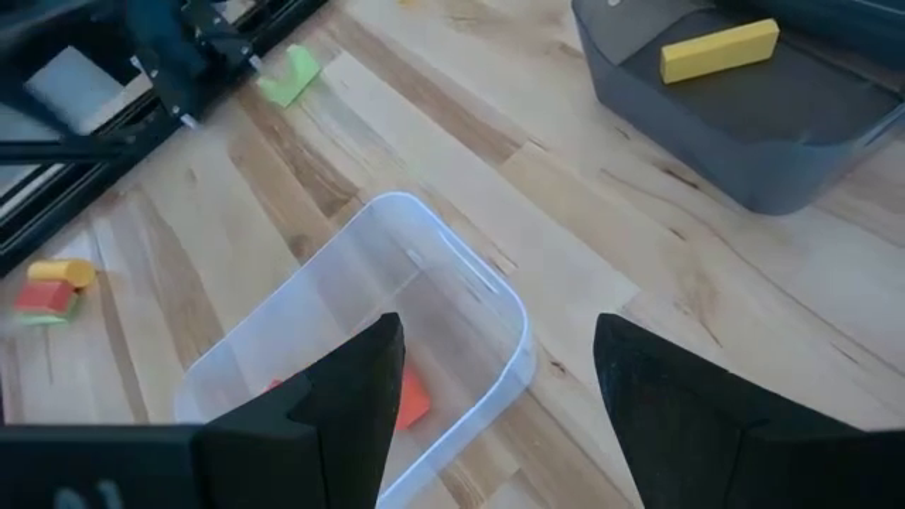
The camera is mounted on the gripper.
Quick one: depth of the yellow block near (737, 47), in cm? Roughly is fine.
about 32 centimeters
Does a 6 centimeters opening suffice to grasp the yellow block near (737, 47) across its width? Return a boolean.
true
